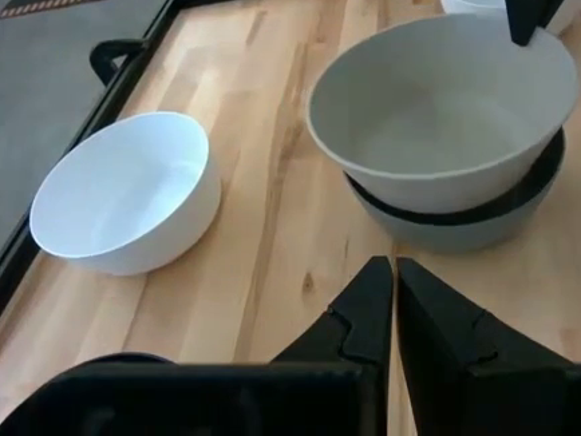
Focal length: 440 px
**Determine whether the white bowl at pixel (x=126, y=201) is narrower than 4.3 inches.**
no

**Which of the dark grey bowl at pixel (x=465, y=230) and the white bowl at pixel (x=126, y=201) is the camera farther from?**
the white bowl

